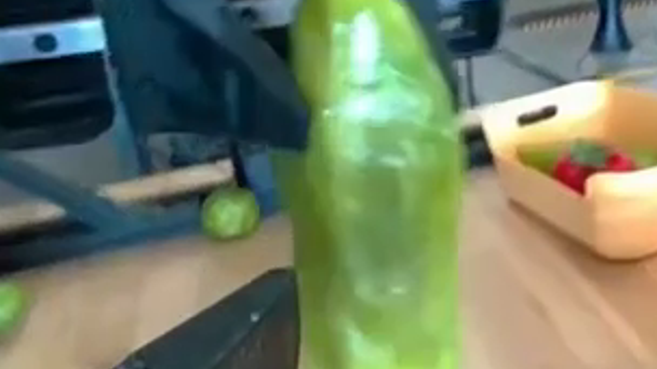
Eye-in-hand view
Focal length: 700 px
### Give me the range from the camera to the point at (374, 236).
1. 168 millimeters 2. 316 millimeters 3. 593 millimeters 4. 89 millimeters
1

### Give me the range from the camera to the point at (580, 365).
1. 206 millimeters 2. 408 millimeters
2

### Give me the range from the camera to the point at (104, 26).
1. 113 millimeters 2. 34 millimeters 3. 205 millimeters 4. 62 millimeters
3

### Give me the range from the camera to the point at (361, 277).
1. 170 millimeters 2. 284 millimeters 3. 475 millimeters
1

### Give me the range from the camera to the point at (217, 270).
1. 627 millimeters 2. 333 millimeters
1

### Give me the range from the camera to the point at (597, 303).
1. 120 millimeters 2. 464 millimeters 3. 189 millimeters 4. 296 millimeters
2

